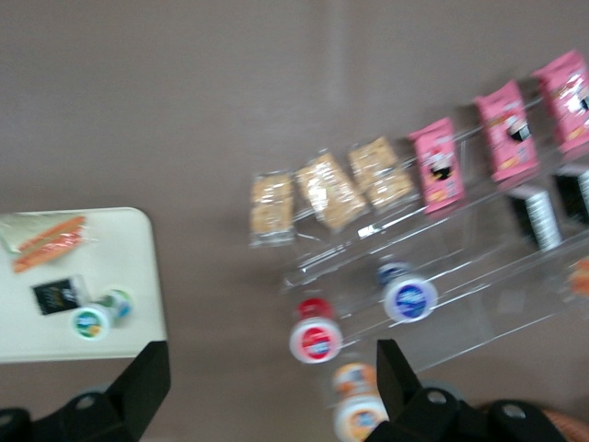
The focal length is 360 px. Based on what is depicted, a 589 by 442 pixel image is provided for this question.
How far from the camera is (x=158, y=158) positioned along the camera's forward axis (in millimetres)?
572

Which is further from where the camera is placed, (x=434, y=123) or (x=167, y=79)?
(x=167, y=79)

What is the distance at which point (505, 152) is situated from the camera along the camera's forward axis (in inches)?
19.24

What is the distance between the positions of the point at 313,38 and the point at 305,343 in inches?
17.29

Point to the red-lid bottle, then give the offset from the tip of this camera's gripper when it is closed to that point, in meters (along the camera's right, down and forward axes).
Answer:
[316,337], offset (0.031, 0.087, 0.275)

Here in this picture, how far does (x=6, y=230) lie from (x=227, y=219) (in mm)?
327

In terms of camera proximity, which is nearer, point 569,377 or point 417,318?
point 417,318

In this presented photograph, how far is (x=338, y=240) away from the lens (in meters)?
0.58

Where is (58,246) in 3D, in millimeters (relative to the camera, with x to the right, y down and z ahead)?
(-378, 39, 554)

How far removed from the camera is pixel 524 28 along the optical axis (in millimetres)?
521

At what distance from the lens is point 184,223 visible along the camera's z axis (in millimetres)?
588

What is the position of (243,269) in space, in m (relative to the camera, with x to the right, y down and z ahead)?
(-0.093, 0.080, 0.597)

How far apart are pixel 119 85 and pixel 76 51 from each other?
82 mm

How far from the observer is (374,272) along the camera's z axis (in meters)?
0.59

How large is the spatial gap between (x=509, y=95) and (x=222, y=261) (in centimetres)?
49.4

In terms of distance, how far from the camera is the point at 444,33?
526 mm

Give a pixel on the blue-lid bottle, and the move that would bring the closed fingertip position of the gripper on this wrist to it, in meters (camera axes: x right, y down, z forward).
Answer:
[409, 298], offset (0.140, 0.038, 0.264)

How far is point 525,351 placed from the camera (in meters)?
0.60

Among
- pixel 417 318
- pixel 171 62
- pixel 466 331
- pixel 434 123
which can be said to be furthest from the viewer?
pixel 466 331
